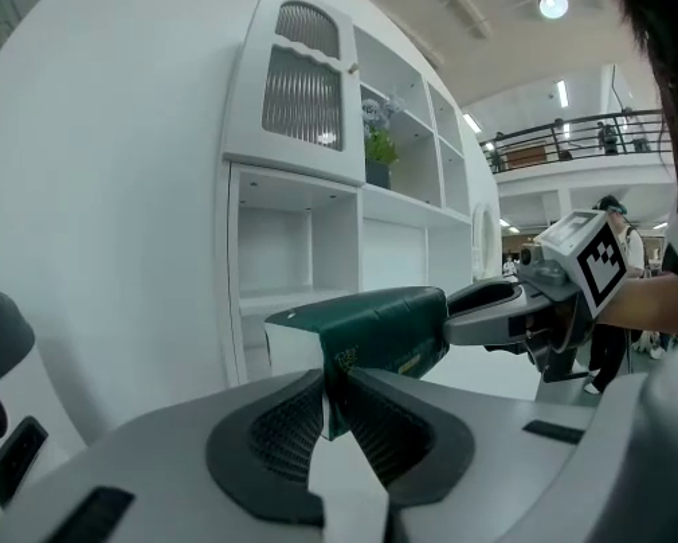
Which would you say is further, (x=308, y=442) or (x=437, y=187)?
(x=437, y=187)

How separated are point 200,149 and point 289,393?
0.618 metres

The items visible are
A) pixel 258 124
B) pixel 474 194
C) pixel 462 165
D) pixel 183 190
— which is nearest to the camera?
pixel 258 124

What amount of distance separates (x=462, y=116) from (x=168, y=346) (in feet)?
8.806

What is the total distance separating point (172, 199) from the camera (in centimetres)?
40.9

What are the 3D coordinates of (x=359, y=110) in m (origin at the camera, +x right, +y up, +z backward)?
(0.054, 0.397, -0.427)

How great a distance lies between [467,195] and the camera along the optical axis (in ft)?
2.764

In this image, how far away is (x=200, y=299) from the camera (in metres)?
0.461

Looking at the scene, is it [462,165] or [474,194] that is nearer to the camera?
[462,165]

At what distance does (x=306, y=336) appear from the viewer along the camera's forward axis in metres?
0.111

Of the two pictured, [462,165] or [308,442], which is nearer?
[308,442]

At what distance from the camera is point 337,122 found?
39.7 centimetres

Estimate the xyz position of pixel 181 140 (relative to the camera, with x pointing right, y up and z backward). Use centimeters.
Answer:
(-41.4, 35.5, -40.0)

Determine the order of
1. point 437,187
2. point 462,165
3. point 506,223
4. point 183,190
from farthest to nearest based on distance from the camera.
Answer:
1. point 506,223
2. point 462,165
3. point 437,187
4. point 183,190

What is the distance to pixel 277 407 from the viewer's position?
7.0 cm

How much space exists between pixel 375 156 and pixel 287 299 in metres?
0.501

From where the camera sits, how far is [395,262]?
904 mm

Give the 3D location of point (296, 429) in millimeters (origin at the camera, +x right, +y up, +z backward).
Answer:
(-19, -74, -80)

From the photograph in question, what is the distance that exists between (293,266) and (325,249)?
0.126m

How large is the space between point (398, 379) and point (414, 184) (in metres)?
0.824

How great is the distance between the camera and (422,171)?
72.4cm

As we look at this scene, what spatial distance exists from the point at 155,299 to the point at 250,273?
263 mm

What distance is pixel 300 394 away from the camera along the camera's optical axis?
8.4cm
